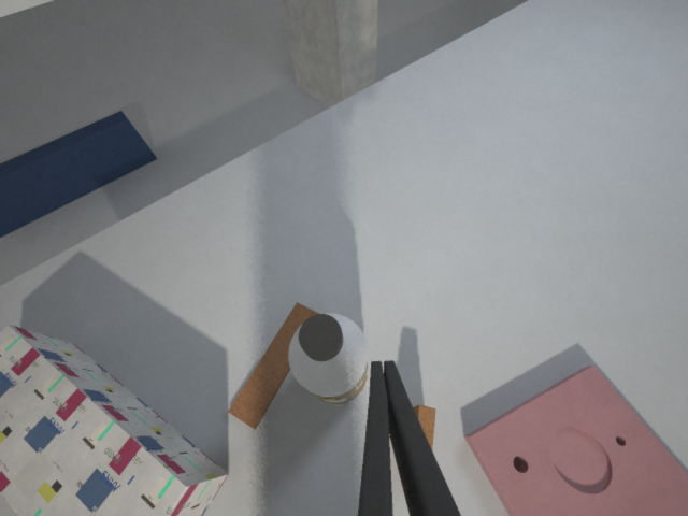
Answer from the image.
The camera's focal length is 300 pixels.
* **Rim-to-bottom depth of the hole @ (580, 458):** 0.4 centimeters
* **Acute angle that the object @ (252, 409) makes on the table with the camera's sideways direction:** 62 degrees
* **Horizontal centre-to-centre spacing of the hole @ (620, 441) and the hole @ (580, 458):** 4.3 centimeters
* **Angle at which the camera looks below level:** 60 degrees
